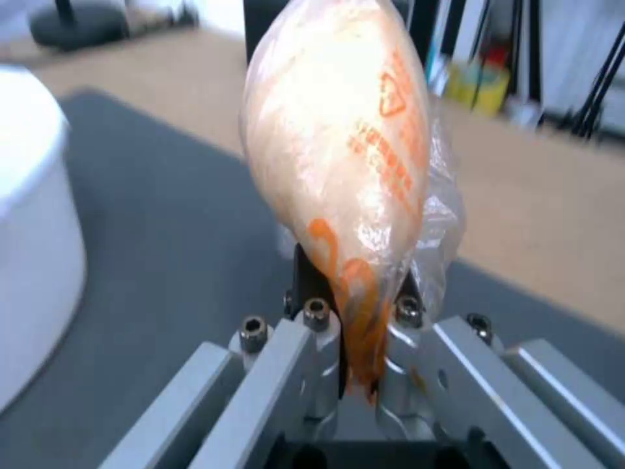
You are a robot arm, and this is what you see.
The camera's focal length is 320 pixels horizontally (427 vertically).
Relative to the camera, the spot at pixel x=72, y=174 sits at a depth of 31.1 cm.
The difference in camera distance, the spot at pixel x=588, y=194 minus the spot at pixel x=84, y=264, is 9.2 cm.
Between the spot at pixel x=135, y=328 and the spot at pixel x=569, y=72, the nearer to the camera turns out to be the spot at pixel x=135, y=328.
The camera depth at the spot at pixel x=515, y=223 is 29.7 cm.
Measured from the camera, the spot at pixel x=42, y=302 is 19.3 cm away.
